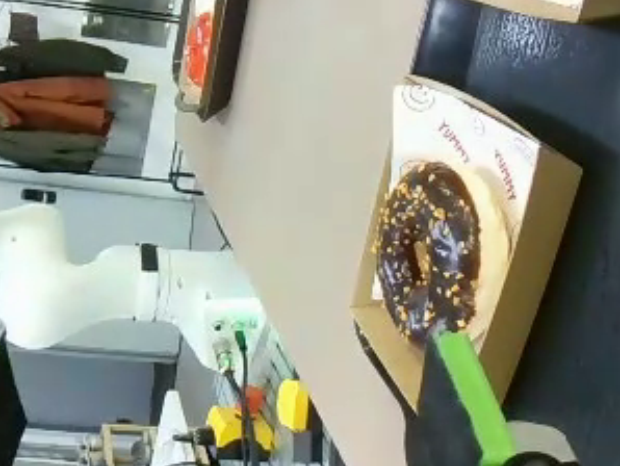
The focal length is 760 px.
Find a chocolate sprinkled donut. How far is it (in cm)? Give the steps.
Pixel: (429, 250)
Endpoints: (427, 163), (427, 331)
Size in the image = 331 - 163 = 168 px
Real size ~ 8.3 cm
Distance = focal length * real size / size in the image = 760 * 8.3 / 168 = 37.5 cm
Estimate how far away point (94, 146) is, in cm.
418.1
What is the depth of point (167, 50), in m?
4.140
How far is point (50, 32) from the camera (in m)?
4.006
